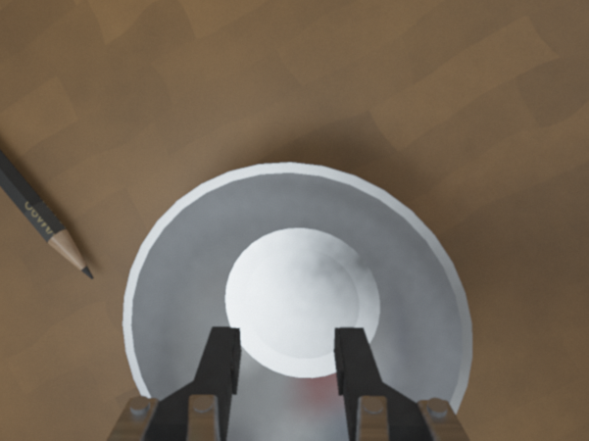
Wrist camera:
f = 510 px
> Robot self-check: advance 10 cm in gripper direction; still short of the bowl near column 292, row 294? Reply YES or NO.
NO
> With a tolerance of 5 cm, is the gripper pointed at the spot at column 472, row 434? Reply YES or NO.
NO
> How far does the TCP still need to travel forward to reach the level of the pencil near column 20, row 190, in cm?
Approximately 7 cm.
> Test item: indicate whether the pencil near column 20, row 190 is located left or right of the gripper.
left
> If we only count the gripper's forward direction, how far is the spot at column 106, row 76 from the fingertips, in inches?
Looks like 4 in.
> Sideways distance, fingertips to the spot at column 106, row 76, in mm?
Close to 75 mm left.
